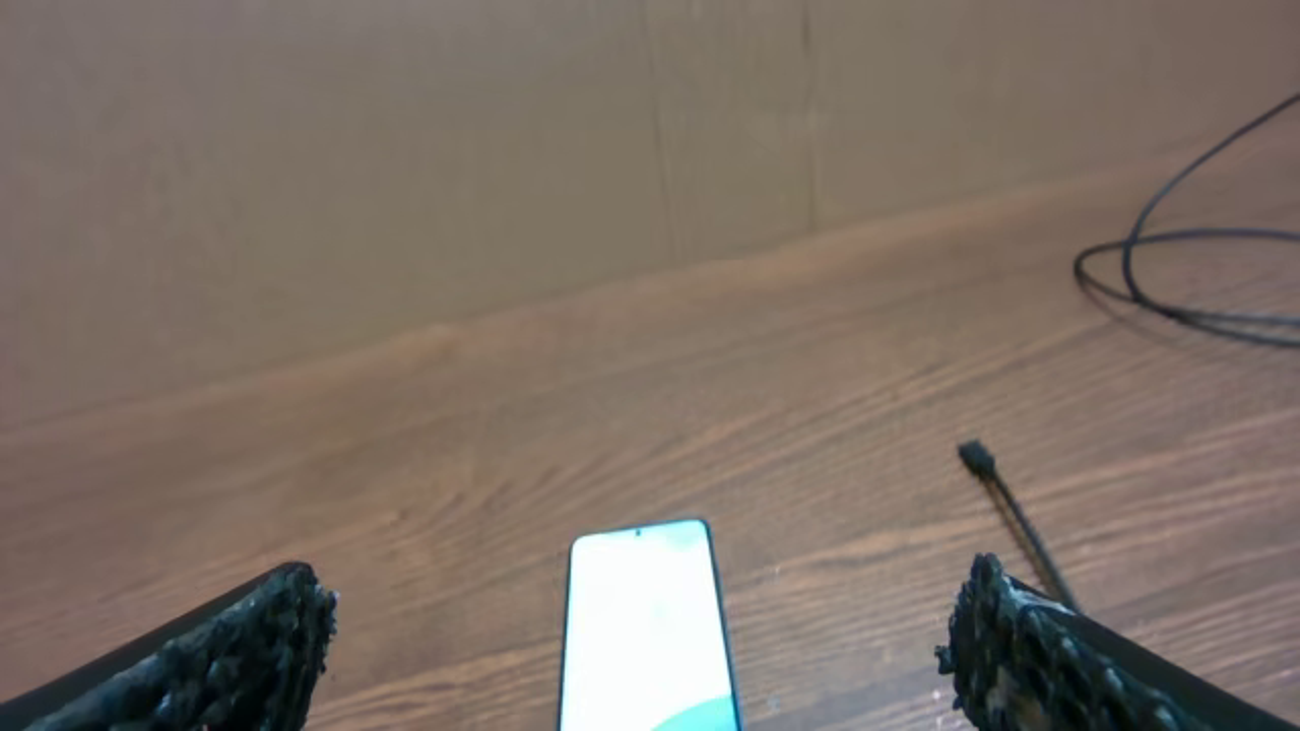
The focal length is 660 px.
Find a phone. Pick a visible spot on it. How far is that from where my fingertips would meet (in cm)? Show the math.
Where the fingertips would meet: pixel (645, 600), depth ≈ 9.5 cm
Phone: pixel (646, 679), depth ≈ 27.9 cm
Forward = object depth − fingertip depth = 27.9 − 9.5 = 18.4 cm
Right of the fingertips ≈ -0.1 cm
Down from the fingertips ≈ 9.9 cm
Distance = √(forward² + right² + down²) = √(18.4² + (-0.1)² + 9.9²) = 20.9 cm
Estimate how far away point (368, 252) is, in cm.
58.1
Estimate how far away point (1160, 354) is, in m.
0.421
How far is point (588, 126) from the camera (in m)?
0.575
